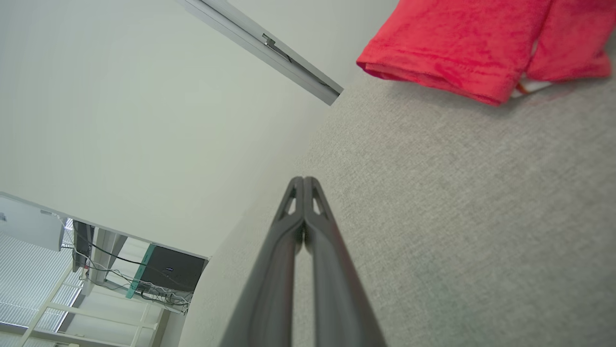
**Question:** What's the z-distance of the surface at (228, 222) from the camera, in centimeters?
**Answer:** About 101.0 centimeters

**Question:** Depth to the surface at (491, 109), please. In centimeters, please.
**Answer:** About 14.5 centimeters

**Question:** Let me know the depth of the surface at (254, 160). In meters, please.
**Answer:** About 0.811 meters

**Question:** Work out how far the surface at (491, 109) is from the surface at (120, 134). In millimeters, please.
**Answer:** About 918 millimeters

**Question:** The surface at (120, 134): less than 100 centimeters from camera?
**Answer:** Yes

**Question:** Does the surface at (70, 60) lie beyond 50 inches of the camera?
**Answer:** No

